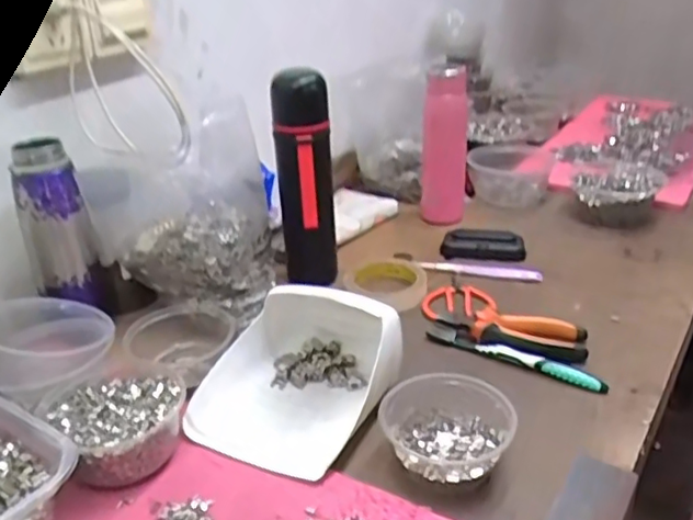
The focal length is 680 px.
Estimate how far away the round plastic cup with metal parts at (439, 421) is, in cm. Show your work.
Edges: (378, 421), (517, 421)
Physical size across the line of sight ~ 11.5 cm
Size in pixels = 517 - 378 = 139 px
Depth = focal length * physical size / size in pixels = 680 * 11.5 / 139 = 56.3 cm
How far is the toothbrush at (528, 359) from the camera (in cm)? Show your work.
Edges: (428, 329), (608, 386)
Physical size across the line of sight ~ 19.0 cm
Size in pixels = sqrt((608 - 428)**2 + (386 - 329)**2) = 189 px
Depth = focal length * physical size / size in pixels = 680 * 19.0 / 189 = 68.4 cm
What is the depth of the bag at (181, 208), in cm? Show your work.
Edges: (196, 131), (259, 311)
Physical size across the line of sight ~ 20.9 cm
Size in pixels = sqrt((259 - 196)**2 + (311 - 131)**2) = 191 px
Depth = focal length * physical size / size in pixels = 680 * 20.9 / 191 = 74.4 cm
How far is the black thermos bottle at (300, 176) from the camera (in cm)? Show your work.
Edges: (297, 66), (311, 284)
Physical size across the line of sight ~ 25.4 cm
Size in pixels = sqrt((311 - 297)**2 + (284 - 66)**2) = 218 px
Depth = focal length * physical size / size in pixels = 680 * 25.4 / 218 = 79.2 cm
